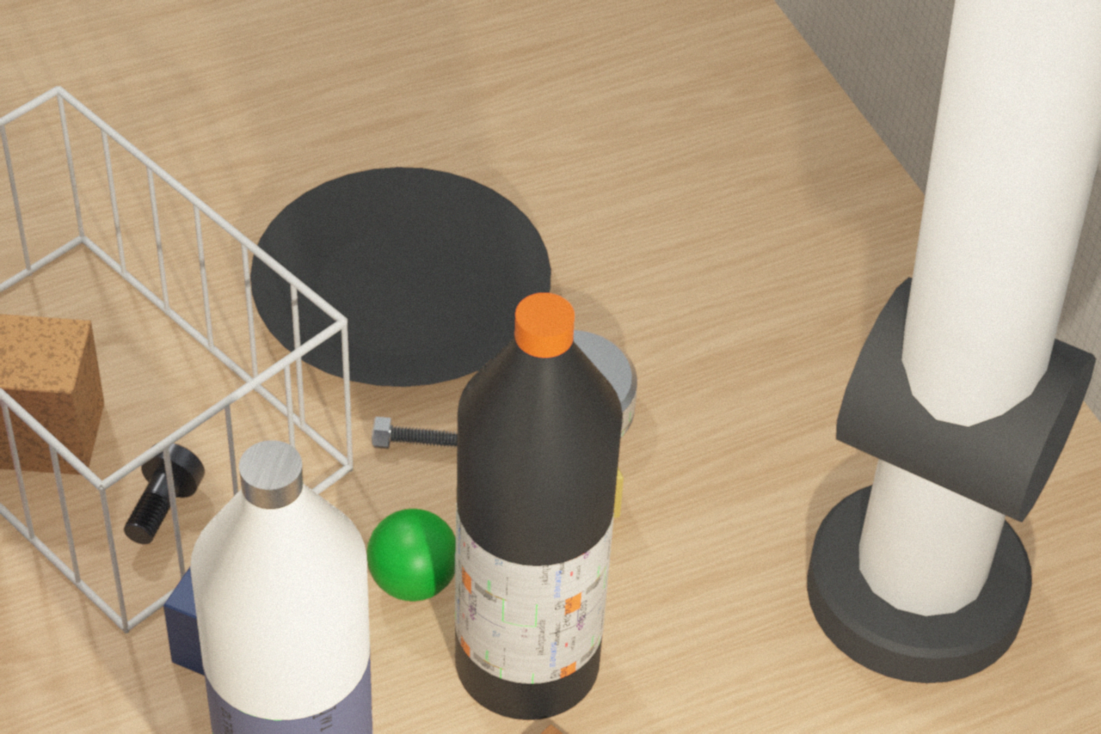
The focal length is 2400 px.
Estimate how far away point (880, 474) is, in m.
1.394
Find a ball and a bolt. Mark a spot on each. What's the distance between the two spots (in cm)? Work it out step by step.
Ball: at (412, 554), depth ~ 143.5 cm
Bolt: at (157, 491), depth ~ 148.8 cm
Offset in the image plane ~ 16.5 cm
Depth offset = 148.8 - 143.5 = 5.3 cm
Straight-line distance = sqrt(offset in the image plane**2 + depth offset**2) = sqrt(16.5**2 + 5.3**2) = 17.3 cm
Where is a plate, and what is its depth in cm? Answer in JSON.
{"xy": [401, 273], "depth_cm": 164.8}
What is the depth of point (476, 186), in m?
1.681
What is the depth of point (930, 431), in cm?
130.7
